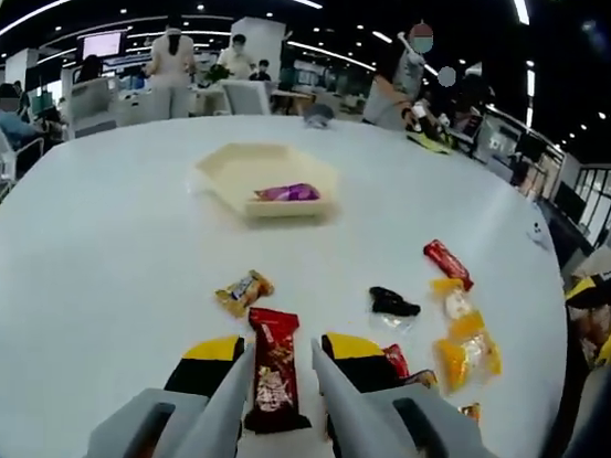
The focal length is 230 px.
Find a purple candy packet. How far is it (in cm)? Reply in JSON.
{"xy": [293, 192], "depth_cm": 29.0}
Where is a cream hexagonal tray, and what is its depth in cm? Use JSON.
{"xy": [240, 169], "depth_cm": 36.0}
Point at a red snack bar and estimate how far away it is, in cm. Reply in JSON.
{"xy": [274, 413], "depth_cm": 10.2}
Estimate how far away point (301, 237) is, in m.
0.257
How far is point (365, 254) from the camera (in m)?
0.246
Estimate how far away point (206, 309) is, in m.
0.168
